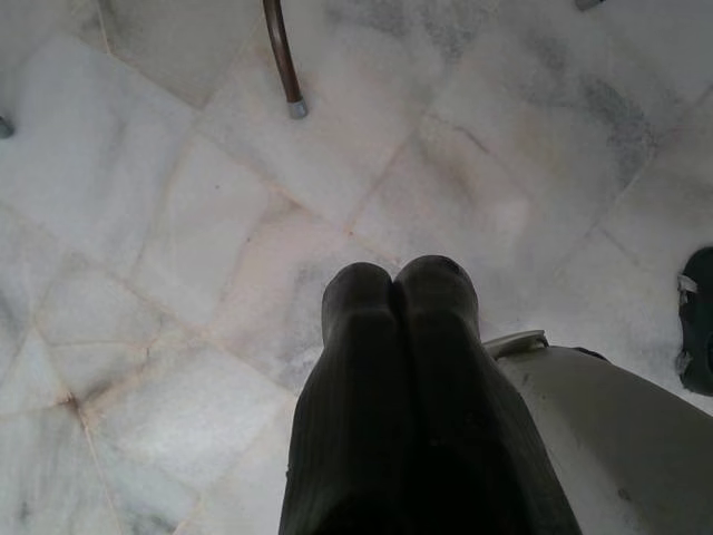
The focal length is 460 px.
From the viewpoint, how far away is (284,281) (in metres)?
0.65

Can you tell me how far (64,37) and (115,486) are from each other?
0.70 m

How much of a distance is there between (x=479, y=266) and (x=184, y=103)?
480 millimetres

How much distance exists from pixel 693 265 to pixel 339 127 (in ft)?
1.64

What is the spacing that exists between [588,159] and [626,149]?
0.160ft

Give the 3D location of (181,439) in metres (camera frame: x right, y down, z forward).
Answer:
(-0.276, 0.267, 0.698)

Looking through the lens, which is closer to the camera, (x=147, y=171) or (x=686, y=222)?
(x=686, y=222)

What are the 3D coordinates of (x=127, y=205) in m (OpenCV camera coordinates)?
(-0.346, -0.090, 0.675)

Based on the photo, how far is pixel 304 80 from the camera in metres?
0.64

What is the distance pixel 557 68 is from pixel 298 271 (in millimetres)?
443

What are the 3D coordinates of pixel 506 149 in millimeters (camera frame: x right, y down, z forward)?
(194, -155, 609)

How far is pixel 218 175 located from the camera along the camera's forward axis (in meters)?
0.65

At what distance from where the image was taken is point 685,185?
0.58 m

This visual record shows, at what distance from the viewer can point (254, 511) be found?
696 millimetres

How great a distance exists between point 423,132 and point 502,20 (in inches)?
7.05

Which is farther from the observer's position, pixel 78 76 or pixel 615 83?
pixel 78 76

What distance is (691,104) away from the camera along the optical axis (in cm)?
58.2

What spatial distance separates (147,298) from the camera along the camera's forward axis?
26.84 inches

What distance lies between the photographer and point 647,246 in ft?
1.95

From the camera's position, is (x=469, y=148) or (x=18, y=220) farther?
(x=18, y=220)

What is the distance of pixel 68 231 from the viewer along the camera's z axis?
27.20 inches
